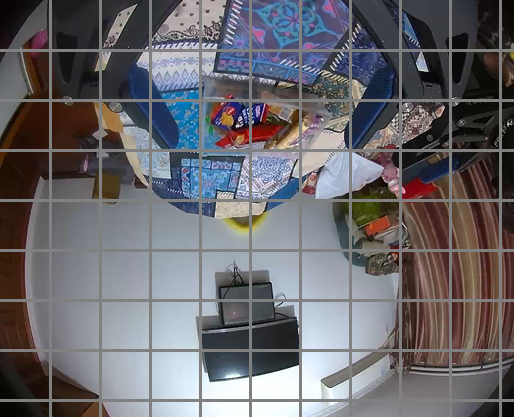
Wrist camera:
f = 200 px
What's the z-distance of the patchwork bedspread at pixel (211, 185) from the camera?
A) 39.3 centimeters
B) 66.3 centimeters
B
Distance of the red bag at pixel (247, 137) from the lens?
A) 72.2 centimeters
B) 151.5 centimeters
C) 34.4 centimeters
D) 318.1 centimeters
C
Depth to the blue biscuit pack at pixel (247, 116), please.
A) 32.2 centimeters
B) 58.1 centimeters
A
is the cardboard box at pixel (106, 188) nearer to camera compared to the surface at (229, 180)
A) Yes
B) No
B
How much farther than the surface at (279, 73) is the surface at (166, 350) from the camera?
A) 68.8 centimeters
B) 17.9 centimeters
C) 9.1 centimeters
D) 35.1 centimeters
A
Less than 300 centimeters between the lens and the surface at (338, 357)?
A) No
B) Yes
B
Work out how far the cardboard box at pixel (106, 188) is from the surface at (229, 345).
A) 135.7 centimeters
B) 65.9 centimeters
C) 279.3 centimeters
A
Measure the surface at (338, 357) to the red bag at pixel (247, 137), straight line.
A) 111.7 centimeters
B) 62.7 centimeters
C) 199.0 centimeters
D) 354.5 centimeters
C
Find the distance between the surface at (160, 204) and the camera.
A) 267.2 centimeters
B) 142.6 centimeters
B
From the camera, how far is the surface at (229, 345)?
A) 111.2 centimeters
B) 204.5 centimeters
A
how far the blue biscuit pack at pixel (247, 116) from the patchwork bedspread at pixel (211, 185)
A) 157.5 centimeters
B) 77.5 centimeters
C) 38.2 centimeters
C
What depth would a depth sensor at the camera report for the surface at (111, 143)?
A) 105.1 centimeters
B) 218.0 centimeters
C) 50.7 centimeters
A
